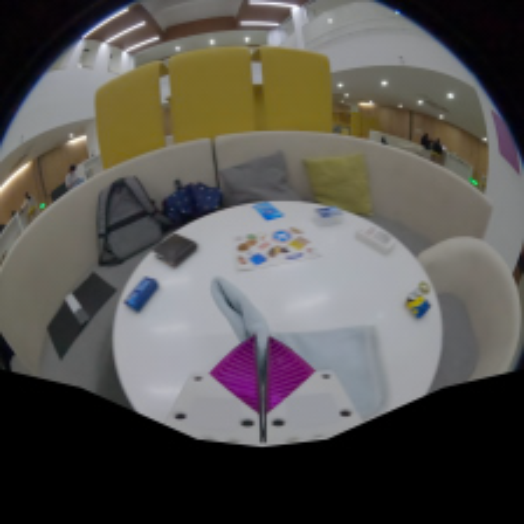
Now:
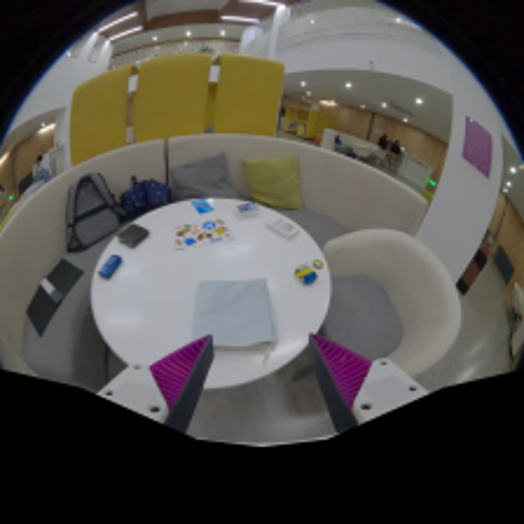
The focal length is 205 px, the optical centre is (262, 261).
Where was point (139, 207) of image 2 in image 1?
[185, 213]
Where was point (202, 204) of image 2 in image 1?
[267, 208]
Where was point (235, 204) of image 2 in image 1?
[311, 208]
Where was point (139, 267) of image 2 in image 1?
[184, 297]
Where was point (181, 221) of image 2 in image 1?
[242, 230]
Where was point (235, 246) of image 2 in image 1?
[322, 265]
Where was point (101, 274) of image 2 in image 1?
[128, 305]
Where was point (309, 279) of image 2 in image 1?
[422, 311]
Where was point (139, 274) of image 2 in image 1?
[183, 308]
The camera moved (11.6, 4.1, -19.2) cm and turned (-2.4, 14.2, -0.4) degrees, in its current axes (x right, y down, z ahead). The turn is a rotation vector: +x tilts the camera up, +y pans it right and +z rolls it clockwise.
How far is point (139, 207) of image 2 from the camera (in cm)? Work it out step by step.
Match in image 1: (185, 213)
Lens distortion: too large to triangulate
Estimated depth ~ 111.0 cm
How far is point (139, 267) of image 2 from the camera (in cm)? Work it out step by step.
Match in image 1: (184, 297)
Lens distortion: too large to triangulate
Estimated depth ~ 57.4 cm
